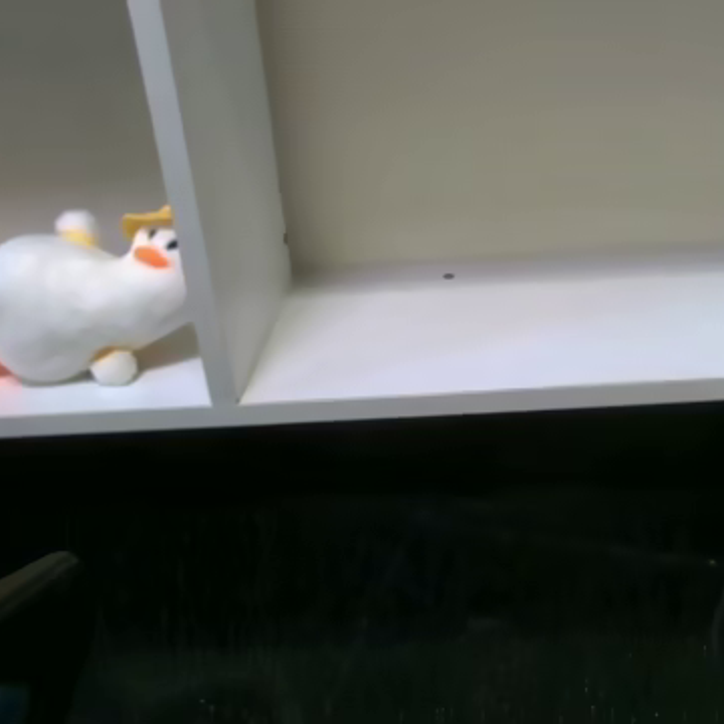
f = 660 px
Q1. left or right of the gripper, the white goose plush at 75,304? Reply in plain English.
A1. To grasp the white goose plush at 75,304, the jaws have to slide left.

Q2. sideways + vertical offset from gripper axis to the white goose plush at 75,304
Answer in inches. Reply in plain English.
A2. Aligning the claw with the white goose plush at 75,304 in the gripper's own frame takes 6 inches to the left and 2 inches down.

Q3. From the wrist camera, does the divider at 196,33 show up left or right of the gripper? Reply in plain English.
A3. To line up with the divider at 196,33, the gripper must shift left.

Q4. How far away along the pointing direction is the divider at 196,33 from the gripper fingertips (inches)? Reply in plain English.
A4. The fingertips would draw level with the divider at 196,33 after a forward move of 10 inches.

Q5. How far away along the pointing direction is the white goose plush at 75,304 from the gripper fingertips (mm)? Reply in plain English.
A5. Moving straight along its axis, the tool tip reaches the level of the white goose plush at 75,304 after 218 millimeters.

